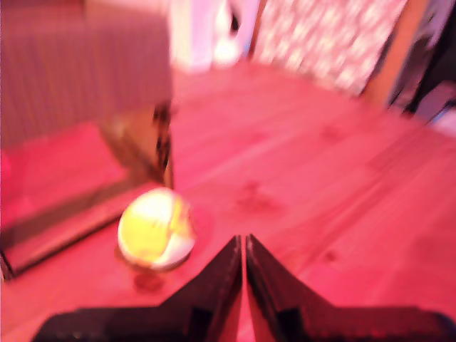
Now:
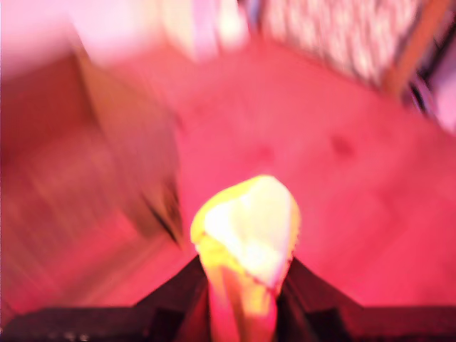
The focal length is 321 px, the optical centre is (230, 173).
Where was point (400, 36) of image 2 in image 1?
[376, 52]
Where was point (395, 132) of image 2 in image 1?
[379, 128]
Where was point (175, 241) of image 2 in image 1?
hidden
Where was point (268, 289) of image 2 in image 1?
moved
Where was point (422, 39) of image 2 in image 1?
[396, 53]
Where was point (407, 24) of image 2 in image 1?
[382, 40]
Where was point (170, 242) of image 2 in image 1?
hidden
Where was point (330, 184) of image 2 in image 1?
[320, 161]
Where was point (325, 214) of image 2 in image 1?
[316, 183]
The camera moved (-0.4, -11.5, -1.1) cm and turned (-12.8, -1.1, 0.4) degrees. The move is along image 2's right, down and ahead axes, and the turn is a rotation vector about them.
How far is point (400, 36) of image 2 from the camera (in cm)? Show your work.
Same point in image 1: (376, 52)
Lens distortion: small
Without the rotation = (376, 52) rotated by (12.8, 1.1, -0.4) degrees = (401, -42)
Parallax in y = -42 − 36 = -78 px
Pixels from centre = -42 − 173 = -215 px
Depth = (focal length × move down − pixels from centre × move ahead) / parallax = (321 × (-11.5) − (-215) × (-1.1)) / (-78) = (-3691.5 − 236.5) / (-78) = -3928 / (-78) = 50.4 cm
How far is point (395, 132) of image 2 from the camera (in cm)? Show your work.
Same point in image 1: (379, 128)
Lens distortion: small
Without the rotation = (379, 128) rotated by (12.8, 1.1, -0.4) degrees = (395, 49)
Parallax in y = 49 − 132 = -83 px
Pixels from centre = 49 − 173 = -124 px
Depth = (focal length × move down − pixels from centre × move ahead) / parallax = (321 × (-11.5) − (-124) × (-1.1)) / (-83) = (-3691.5 − 136.4) / (-83) = -3827.9 / (-83) = 46.1 cm
